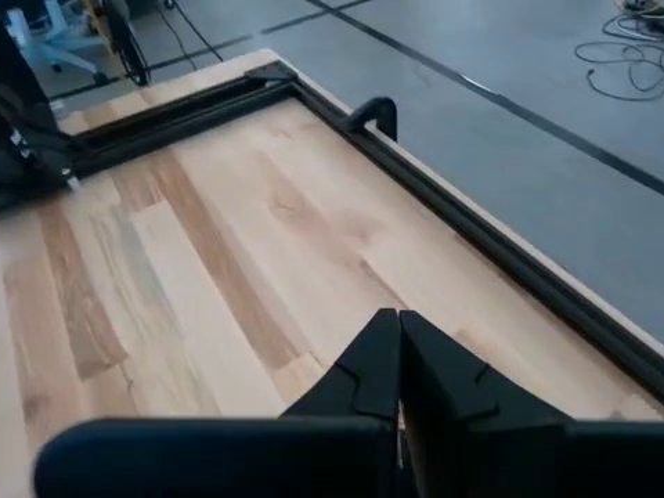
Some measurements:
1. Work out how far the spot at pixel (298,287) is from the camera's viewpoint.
The depth is 0.42 metres.
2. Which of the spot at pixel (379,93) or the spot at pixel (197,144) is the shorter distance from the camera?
It looks like the spot at pixel (197,144) is nearer.
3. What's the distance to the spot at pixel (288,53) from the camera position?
The camera is 2.77 metres from the spot at pixel (288,53).
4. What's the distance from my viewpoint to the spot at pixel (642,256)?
Maybe 1.47 metres.
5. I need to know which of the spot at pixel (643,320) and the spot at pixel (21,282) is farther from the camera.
The spot at pixel (643,320) is further away.
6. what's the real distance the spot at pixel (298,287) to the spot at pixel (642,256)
Just about 1.52 metres.
